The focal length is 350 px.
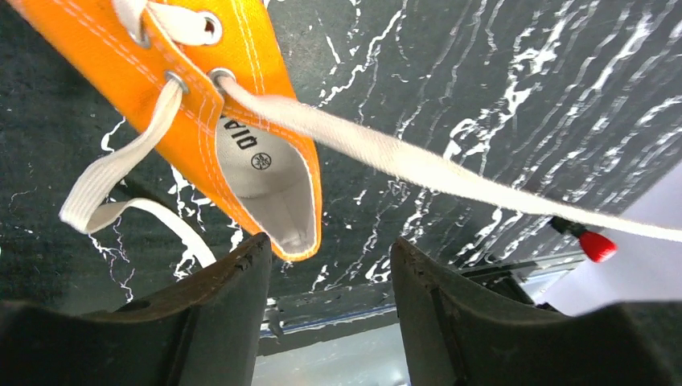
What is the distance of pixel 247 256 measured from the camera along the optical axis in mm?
113

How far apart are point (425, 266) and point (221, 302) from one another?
58mm

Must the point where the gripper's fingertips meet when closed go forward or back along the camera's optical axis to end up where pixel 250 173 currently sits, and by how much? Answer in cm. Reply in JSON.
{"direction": "forward", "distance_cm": 4.6}

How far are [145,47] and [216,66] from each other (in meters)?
0.023

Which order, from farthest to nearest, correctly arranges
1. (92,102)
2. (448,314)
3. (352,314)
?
1. (352,314)
2. (92,102)
3. (448,314)

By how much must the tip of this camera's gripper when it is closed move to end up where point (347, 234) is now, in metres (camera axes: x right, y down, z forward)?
(0.013, 0.017, 0.165)

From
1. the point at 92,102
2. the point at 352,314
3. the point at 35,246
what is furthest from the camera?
the point at 352,314

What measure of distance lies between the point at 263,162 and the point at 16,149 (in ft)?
0.371

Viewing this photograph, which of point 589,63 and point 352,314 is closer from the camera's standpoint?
point 589,63

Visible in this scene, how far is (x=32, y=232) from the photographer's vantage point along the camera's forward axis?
190mm

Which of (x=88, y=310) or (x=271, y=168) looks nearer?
(x=271, y=168)

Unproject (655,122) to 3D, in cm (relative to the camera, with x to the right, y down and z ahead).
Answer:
(38.8, -8.9, 41.7)

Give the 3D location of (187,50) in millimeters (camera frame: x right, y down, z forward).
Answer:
(-45, -44, 105)

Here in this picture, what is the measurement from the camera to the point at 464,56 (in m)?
0.228

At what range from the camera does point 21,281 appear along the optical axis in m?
0.209

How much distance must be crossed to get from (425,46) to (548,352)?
7.92 inches

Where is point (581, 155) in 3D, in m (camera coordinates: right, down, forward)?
(0.285, -0.047, 0.398)

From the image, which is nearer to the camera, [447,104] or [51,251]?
[51,251]

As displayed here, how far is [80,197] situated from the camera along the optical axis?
0.122 meters

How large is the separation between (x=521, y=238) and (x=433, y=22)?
400 mm

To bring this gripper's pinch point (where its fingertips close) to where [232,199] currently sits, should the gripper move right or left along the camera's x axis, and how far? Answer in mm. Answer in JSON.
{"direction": "left", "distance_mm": 43}

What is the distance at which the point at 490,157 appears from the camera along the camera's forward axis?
32.2cm

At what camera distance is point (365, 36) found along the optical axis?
19.1 centimetres

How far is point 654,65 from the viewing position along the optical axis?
32.8 centimetres

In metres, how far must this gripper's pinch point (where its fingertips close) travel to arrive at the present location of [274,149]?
0.066

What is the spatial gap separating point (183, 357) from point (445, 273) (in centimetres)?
6.8

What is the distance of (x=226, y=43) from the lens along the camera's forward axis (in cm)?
10.8
